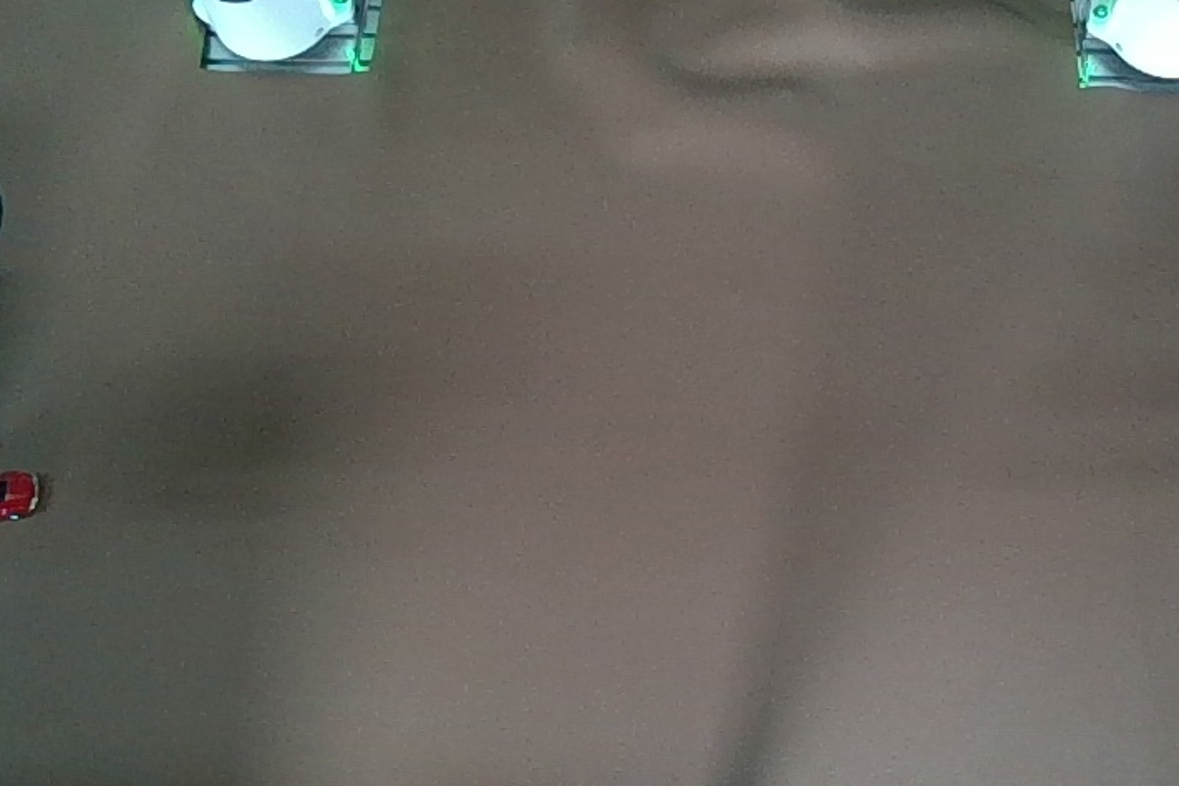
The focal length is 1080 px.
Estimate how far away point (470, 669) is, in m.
1.032
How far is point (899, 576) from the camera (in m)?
1.064
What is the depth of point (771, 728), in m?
1.016
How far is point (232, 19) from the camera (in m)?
1.212
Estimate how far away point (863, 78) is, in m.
1.244
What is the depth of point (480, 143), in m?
1.219
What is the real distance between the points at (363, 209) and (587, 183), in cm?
24.8
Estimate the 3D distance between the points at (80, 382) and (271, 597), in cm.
32.4
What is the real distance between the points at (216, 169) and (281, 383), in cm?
28.0
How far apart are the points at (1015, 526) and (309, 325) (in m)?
0.762
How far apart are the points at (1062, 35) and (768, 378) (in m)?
0.553
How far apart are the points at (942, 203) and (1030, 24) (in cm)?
26.2
